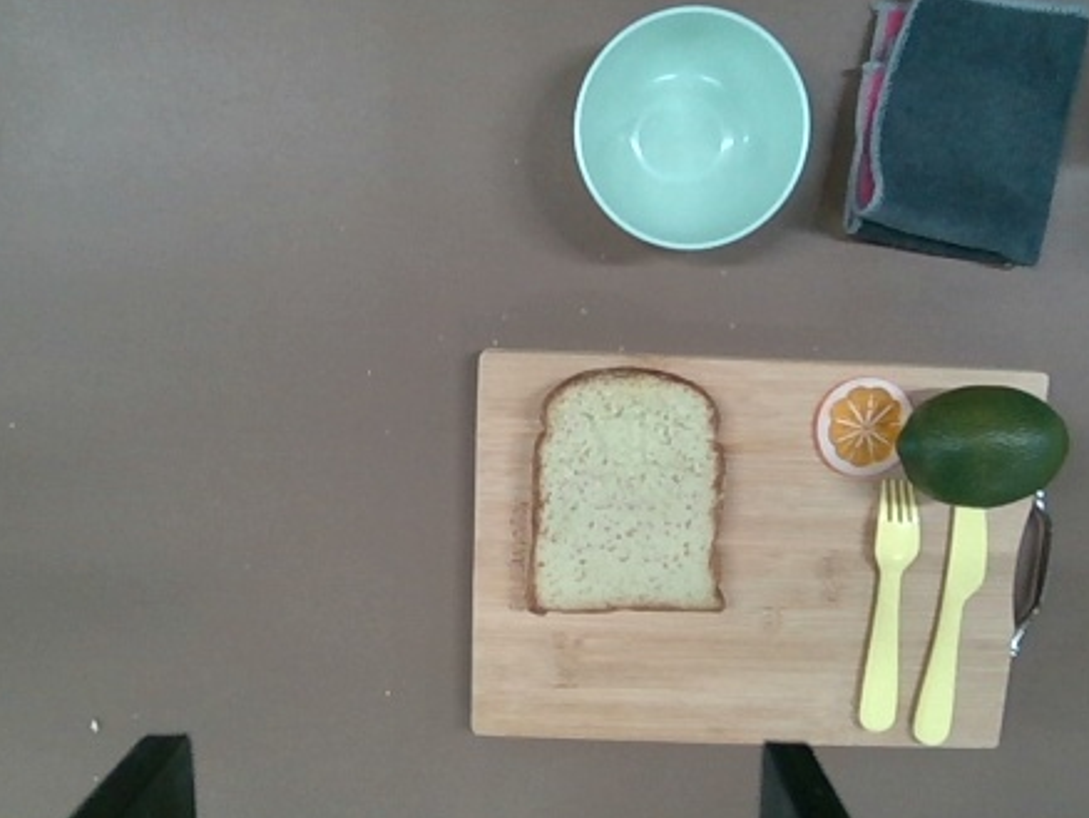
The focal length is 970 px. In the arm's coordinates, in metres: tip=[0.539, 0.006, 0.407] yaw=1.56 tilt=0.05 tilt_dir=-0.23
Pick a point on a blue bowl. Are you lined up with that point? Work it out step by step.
Blue bowl: at (689, 125)
Spot straight below the gripper: (531, 408)
Error right in the image ≈ 0.089 m
Error up in the image ≈ 0.156 m
Image right, in the arm's axes = (cos(yaw), sin(yaw)) = (cos(1.56), sin(1.56)) = (0.011, 1.000)
Image up, in the arm's axes = (-sin(yaw), cos(yaw)) = (-1.000, 0.011)
Move = error right × image right + error up × image up = 0.089 × (0.011, 1.000) + 0.156 × (-1.000, 0.011) = (-0.155, 0.091) m
Target = tip + move = (0.539, 0.006) + (-0.155, 0.091) = (0.384, 0.097) m
Distance to move = √((-0.155)² + 0.091²) = 0.180 m
Lined up (within 0.02 m)? 0.180 ≥ 0.02, so no
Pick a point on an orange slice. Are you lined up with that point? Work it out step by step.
Orange slice: at (861, 416)
Spot straight below the gripper: (531, 408)
Error right in the image ≈ 0.189 m
Error up in the image ≈ -0.006 m
Image right, in the arm's axes = (cos(yaw), sin(yaw)) = (cos(1.56), sin(1.56)) = (0.011, 1.000)
Image up, in the arm's axes = (-sin(yaw), cos(yaw)) = (-1.000, 0.011)
Move = error right × image right + error up × image up = 0.189 × (0.011, 1.000) + (-0.006) × (-1.000, 0.011) = (0.008, 0.189) m
Target = tip + move = (0.539, 0.006) + (0.008, 0.189) = (0.547, 0.195) m
Distance to move = √(0.008² + 0.189²) = 0.189 m
Lined up (within 0.02 m)? 0.189 ≥ 0.02, so no
